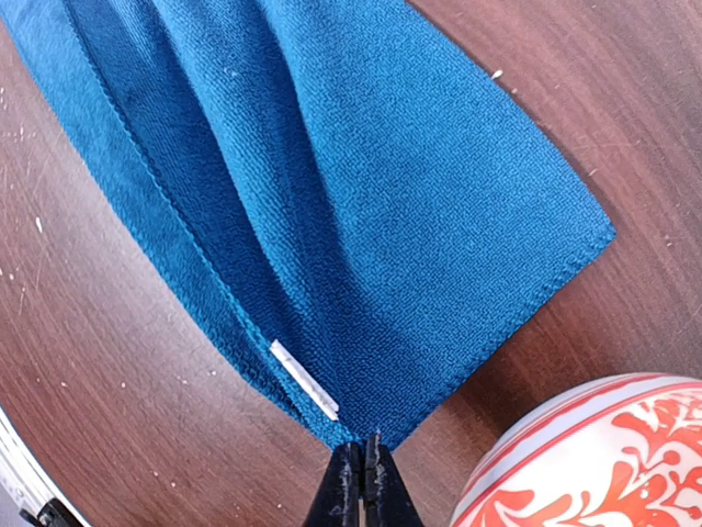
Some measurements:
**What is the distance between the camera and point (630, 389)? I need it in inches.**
3 in

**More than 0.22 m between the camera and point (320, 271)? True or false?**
False

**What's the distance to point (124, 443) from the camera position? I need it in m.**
0.16 m

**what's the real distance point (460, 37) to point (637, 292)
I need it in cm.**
12 cm

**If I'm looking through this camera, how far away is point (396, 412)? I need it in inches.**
5 in

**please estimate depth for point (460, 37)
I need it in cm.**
11 cm

